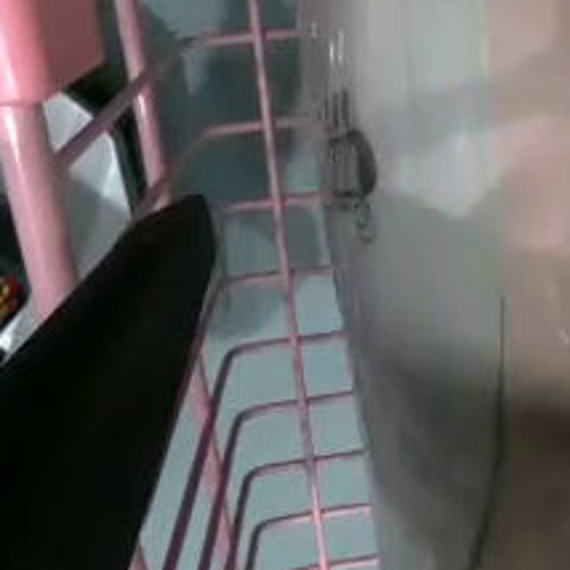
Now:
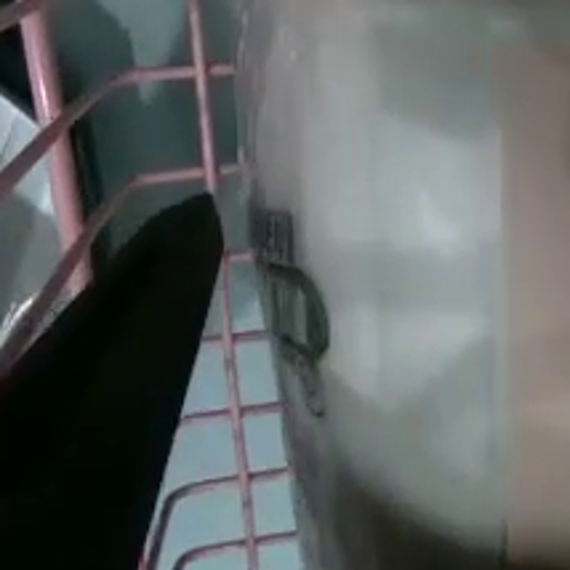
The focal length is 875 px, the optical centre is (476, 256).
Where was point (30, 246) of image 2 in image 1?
[94, 234]
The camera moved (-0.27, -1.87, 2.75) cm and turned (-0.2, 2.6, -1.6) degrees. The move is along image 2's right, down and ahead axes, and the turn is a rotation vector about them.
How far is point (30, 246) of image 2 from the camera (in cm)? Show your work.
In image 1: (94, 234)
Lens distortion: small
Corrected for the turn = (94, 234) rotated by (0.2, -2.6, 1.6) degrees = (47, 219)
Shift in y = 219 - 246 = -27 px
Pixels from centre = 219 - 256 = -37 px
Depth = (focal length * move down - pixels from centre * move ahead) / shift = (875 * (-1.87) - (-37) * 2.75) / (-27) = (-1636.25 - (-101.75)) / (-27) = -1534.5 / (-27) = 56.8 cm
